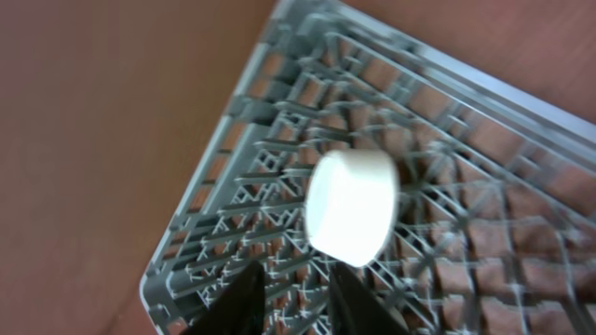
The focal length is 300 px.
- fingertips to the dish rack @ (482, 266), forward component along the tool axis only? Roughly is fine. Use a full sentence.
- The forward offset of the dish rack @ (482, 266) from the gripper's fingertips along the gripper's pointing direction is 16 centimeters.
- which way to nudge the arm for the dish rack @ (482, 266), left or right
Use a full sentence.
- Relative to my fingers, the dish rack @ (482, 266) is on my right.
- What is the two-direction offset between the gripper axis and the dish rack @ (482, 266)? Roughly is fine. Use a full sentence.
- To center the dish rack @ (482, 266) on the tool axis, the gripper moves 18 centimeters right and 14 centimeters down.
